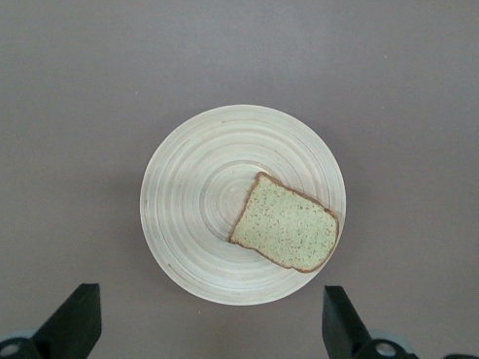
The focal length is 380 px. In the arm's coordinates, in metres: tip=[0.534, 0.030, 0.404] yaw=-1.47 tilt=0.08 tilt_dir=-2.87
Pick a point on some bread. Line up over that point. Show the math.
Bread: at (285, 234)
Going straight down, the gripper lands at: (226, 149)
Offset right in the picture: about 0.083 m
Offset up in the picture: about -0.123 m
Picture right, in the arm's axes = (cos(yaw), sin(yaw)) = (cos(-1.47), sin(-1.47)) = (0.101, -0.995)
Picture up, in the arm's axes = (-sin(yaw), cos(yaw)) = (0.995, 0.101)
Move = offset right * picture right + offset up * picture up = 0.083 * (0.101, -0.995) + (-0.123) * (0.995, 0.101) = (-0.114, -0.095) m
New position = tip + move = (0.534, 0.030) + (-0.114, -0.095) = (0.420, -0.065) m
Distance to move = sqrt((-0.114)^2 + (-0.095)^2) = 0.148 m
Lined up before the move (within 0.02 m)? 0.148 >= 0.02, so no
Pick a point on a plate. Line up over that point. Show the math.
Plate: at (185, 205)
Going straight down, the gripper lands at: (226, 149)
Offset right in the picture: about -0.064 m
Offset up in the picture: about -0.084 m
Picture right, in the arm's axes = (cos(yaw), sin(yaw)) = (cos(-1.47), sin(-1.47)) = (0.101, -0.995)
Picture up, in the arm's axes = (-sin(yaw), cos(yaw)) = (0.995, 0.101)
Move = offset right * picture right + offset up * picture up = -0.064 * (0.101, -0.995) + (-0.084) * (0.995, 0.101) = (-0.090, 0.055) m
New position = tip + move = (0.534, 0.030) + (-0.090, 0.055) = (0.444, 0.085) m
Distance to move = sqrt((-0.090)^2 + 0.055^2) = 0.105 m
Lined up before the move (within 0.02 m)? 0.105 >= 0.02, so no
